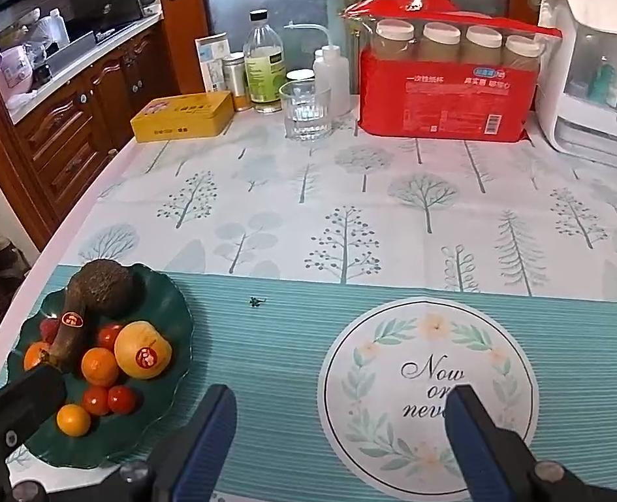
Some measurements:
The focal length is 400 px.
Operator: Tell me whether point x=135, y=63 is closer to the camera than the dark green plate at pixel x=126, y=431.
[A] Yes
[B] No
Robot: B
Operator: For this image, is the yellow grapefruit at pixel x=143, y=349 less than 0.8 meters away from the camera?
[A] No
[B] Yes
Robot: B
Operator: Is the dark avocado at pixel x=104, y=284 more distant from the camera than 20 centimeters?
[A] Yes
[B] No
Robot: A
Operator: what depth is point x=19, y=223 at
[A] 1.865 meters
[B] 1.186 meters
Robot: B
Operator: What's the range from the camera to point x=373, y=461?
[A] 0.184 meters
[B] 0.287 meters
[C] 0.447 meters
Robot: B
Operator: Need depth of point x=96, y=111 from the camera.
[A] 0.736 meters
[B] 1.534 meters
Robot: B
